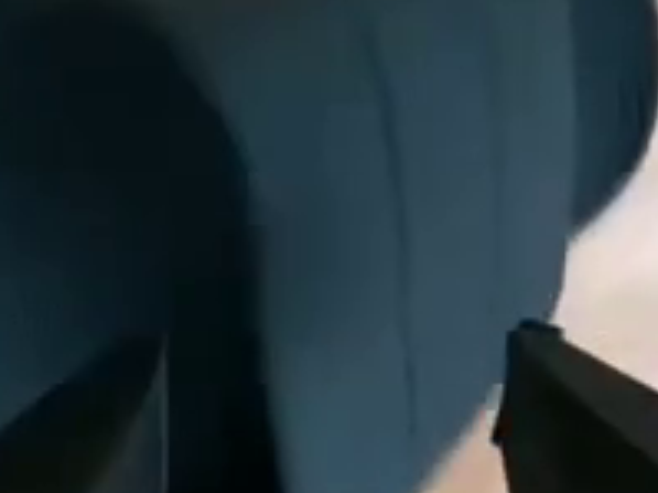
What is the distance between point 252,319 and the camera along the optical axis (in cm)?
12.7

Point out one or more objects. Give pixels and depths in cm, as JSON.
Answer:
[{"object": "strap", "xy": [388, 153], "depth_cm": 13.4}]

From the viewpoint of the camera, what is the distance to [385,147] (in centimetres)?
13.3

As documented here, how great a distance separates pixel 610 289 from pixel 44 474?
0.765 ft

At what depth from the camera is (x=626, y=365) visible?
310 mm

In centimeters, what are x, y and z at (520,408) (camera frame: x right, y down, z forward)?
(1.7, 1.5, 10.1)

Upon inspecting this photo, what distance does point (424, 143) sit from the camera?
13.8cm

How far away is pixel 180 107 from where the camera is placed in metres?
0.118

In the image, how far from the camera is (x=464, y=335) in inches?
6.16

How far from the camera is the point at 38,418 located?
82 mm

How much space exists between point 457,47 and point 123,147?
46mm

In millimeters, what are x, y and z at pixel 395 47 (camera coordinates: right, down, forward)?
(8, -24, 132)

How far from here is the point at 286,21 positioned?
122 millimetres
